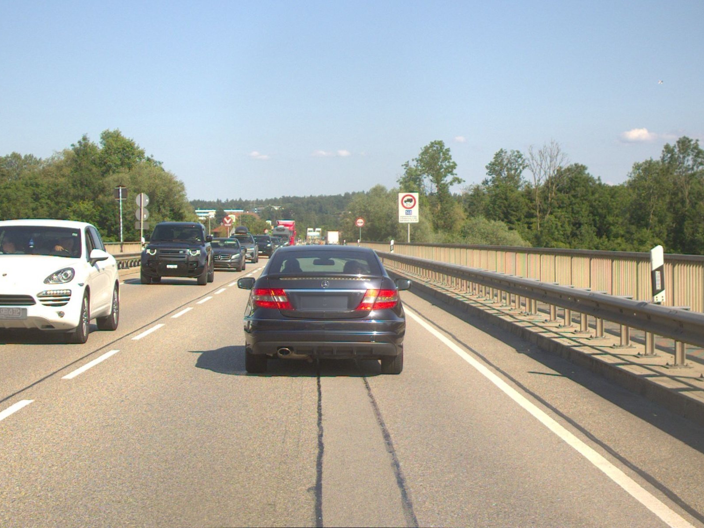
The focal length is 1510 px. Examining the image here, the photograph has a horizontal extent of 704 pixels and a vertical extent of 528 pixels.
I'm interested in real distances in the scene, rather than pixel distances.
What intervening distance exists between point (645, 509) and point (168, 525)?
263 centimetres

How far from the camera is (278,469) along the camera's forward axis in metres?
9.46

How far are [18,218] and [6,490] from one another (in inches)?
554

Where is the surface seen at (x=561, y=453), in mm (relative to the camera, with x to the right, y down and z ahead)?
(1422, 1283, 10292)

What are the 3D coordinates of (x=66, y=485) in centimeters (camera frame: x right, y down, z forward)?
(-168, 130, 885)

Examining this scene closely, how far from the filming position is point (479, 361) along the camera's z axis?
686 inches

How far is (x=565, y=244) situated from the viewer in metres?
30.2

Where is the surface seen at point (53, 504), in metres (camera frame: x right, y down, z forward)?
(-1.64, 1.31, 8.27)

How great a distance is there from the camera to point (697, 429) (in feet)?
38.1

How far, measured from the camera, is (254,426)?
38.0ft

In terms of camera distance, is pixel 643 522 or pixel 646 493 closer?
pixel 643 522

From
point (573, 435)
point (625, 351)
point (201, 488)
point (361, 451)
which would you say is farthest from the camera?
point (625, 351)

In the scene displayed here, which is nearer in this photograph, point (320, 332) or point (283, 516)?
point (283, 516)

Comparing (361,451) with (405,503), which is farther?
(361,451)

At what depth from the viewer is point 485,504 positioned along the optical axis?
27.4 feet

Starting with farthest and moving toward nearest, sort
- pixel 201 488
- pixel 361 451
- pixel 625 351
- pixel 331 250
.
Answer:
pixel 625 351, pixel 331 250, pixel 361 451, pixel 201 488

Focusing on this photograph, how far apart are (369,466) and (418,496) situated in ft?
3.46

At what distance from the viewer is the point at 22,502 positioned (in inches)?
321

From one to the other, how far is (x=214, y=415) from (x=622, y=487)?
14.0 feet

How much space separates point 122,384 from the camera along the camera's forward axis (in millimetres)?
14526

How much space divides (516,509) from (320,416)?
13.9 feet

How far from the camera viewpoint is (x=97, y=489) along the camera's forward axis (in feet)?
28.9

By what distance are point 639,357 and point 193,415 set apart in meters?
5.88
